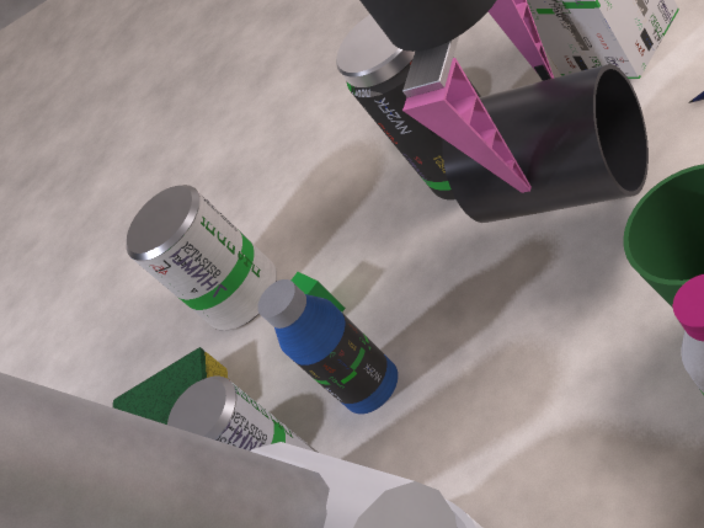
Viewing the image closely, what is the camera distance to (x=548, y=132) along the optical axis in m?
0.66

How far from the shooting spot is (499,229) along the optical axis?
81.1cm

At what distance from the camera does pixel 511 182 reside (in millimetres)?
665

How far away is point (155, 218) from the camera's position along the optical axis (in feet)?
2.88

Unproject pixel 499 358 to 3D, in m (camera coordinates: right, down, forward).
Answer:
(0.098, 0.063, 0.737)

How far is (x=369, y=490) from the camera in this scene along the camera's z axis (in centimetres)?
55.3

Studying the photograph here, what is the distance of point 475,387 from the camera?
2.410ft

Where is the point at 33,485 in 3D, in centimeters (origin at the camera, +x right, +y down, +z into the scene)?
(-12.2, 8.5, 42.9)

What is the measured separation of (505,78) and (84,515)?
1.906 ft

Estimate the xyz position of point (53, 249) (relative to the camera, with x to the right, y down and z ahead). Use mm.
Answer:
(-316, -16, 1182)

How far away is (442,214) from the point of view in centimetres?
85.7

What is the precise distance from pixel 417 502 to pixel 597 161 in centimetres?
22.8

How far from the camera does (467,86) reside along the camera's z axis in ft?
2.01

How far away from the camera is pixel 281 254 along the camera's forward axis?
37.25 inches
